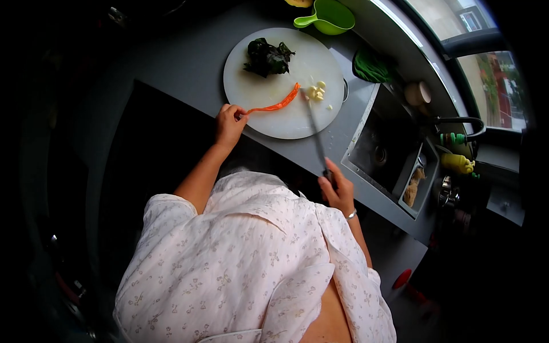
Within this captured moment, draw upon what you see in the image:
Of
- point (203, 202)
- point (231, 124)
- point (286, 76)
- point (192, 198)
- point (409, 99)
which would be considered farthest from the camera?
point (409, 99)

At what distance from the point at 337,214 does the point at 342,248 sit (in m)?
0.10

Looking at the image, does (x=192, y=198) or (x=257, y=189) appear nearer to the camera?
(x=192, y=198)

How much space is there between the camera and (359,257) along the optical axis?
22.5cm

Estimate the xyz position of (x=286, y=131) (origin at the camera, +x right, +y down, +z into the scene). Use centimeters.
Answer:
(5.6, -10.7, 49.5)

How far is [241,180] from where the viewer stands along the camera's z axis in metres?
0.48

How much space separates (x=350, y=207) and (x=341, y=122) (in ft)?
0.96

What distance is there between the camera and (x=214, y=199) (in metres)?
0.38

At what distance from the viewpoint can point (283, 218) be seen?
218 mm

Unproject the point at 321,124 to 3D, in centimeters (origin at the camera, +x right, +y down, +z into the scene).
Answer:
(16.6, -13.5, 50.8)

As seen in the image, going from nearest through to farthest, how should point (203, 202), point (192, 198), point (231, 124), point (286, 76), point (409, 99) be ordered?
point (192, 198), point (203, 202), point (231, 124), point (286, 76), point (409, 99)

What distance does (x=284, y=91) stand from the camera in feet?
1.53

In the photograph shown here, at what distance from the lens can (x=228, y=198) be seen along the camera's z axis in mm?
357

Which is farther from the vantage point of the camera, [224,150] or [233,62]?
[233,62]

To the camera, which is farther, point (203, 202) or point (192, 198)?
point (203, 202)

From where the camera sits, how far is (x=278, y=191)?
1.159ft

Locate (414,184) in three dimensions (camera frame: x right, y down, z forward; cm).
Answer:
(78.1, 8.6, 68.9)

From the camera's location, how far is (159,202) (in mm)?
265

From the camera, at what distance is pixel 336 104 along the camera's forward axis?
499 millimetres

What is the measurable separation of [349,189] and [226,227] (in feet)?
0.95

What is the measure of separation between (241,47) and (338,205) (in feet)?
1.69

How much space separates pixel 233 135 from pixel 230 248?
295 millimetres

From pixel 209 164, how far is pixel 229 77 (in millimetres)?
267
